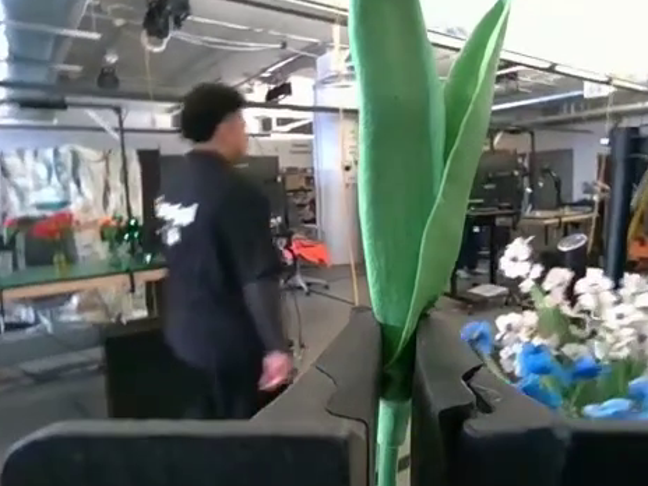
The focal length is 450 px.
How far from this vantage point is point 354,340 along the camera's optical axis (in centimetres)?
8.6

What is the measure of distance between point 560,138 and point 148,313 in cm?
469.2

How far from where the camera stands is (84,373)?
9.137ft

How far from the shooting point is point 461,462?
56mm

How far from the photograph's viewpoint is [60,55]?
192.34 inches

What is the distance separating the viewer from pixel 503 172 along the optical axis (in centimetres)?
424.5

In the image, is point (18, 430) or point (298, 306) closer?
point (18, 430)

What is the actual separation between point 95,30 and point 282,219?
3.14 metres

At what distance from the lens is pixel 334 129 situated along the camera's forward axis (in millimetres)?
5818

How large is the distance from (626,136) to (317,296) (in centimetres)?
415.9

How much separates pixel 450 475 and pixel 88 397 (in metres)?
3.29

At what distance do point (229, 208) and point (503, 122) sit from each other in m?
4.64

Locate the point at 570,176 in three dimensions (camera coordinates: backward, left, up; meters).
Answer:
(-5.018, -2.804, 0.754)

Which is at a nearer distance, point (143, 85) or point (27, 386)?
point (27, 386)

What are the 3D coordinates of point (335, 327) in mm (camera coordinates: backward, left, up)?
(-4008, -109, -750)

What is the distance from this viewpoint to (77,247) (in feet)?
9.41

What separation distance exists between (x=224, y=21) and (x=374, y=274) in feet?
17.96

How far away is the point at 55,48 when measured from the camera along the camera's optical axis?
4763mm

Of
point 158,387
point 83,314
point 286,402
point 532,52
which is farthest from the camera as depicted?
point 532,52

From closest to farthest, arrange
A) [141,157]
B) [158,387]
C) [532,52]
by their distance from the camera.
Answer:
[158,387] → [532,52] → [141,157]

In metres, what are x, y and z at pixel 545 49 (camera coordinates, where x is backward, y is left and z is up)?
(-4.084, -2.043, 1.784)

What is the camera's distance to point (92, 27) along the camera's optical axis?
183.92 inches
